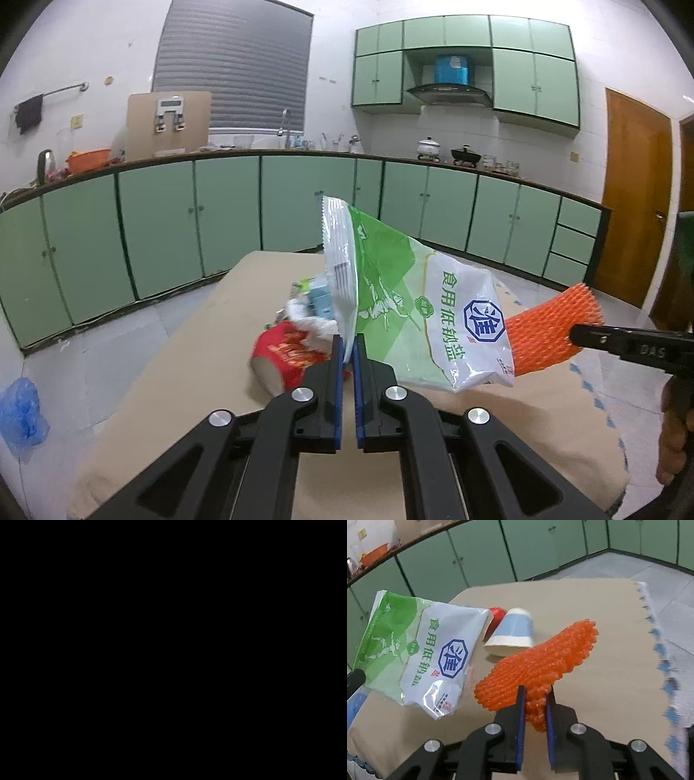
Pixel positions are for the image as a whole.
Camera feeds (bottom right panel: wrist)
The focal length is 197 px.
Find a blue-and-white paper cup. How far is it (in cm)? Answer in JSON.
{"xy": [511, 635], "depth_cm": 29.9}
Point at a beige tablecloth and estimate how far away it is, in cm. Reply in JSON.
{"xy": [598, 690], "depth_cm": 23.5}
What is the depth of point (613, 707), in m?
0.212
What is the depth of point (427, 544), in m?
1.154
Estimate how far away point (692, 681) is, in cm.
68.5
